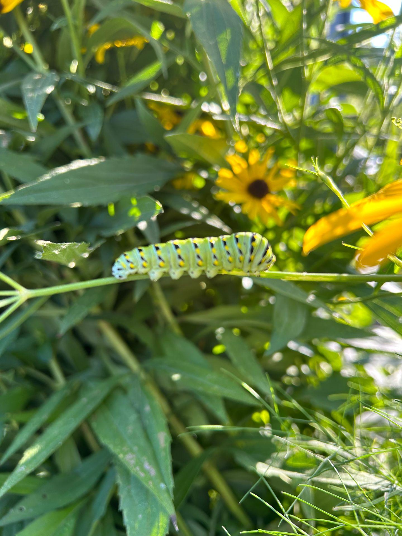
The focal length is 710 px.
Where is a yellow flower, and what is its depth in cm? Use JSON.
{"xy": [255, 186], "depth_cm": 39.9}
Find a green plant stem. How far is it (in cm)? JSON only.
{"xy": [175, 421], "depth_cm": 40.1}
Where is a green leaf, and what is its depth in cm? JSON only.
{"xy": [130, 444], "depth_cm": 35.4}
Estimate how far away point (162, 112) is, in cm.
44.1
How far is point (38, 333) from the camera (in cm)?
39.4
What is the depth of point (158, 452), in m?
0.349
